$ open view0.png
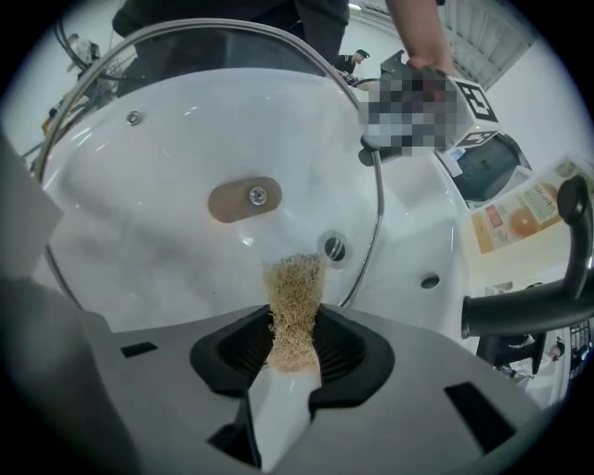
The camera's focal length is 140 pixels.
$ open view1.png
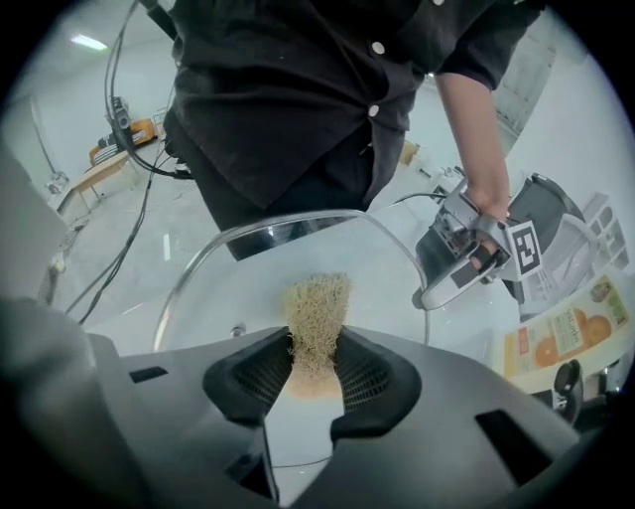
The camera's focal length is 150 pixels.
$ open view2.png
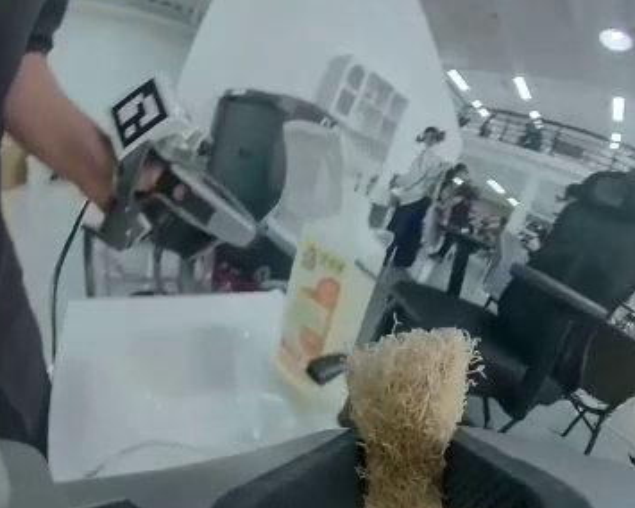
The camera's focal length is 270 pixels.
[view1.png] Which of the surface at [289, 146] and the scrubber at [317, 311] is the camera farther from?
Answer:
surface at [289, 146]
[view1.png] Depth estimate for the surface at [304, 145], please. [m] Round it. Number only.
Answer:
0.12
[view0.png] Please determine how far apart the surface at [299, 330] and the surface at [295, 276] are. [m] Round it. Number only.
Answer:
0.04
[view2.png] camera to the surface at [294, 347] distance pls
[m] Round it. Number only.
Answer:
0.37
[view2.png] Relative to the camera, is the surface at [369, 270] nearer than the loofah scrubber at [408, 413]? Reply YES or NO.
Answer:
NO.
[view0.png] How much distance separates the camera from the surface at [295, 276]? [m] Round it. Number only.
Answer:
0.09
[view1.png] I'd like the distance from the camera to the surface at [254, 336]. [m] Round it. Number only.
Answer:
0.08
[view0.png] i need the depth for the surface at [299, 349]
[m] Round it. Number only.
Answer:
0.09
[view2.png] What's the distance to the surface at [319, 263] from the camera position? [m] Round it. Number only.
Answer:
0.33
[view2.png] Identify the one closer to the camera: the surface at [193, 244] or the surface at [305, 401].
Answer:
surface at [193, 244]
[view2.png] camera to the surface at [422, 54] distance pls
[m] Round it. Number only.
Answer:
2.99
